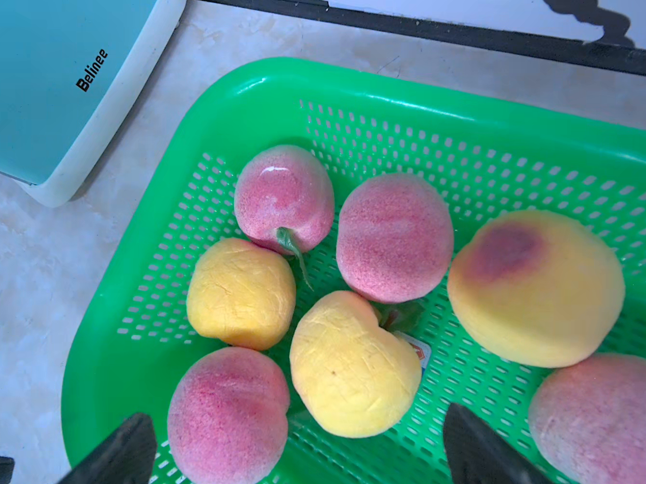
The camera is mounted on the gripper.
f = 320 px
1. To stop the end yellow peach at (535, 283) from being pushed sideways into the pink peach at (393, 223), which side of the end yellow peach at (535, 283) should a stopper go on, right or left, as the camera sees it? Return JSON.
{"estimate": "left"}
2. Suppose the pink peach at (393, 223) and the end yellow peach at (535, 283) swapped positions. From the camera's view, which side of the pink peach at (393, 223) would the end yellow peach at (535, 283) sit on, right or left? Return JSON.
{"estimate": "left"}
